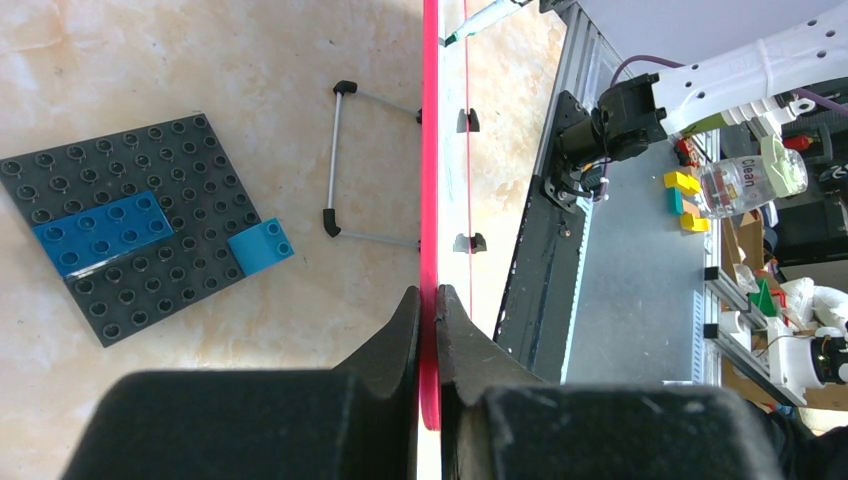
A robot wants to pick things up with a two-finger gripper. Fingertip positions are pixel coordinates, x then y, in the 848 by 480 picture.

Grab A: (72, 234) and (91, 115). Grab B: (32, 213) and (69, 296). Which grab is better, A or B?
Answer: B

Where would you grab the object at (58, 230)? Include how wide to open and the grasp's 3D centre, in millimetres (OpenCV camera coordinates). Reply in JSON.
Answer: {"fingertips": [[86, 197], [129, 273]], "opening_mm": 54, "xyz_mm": [-207, -3, 273]}

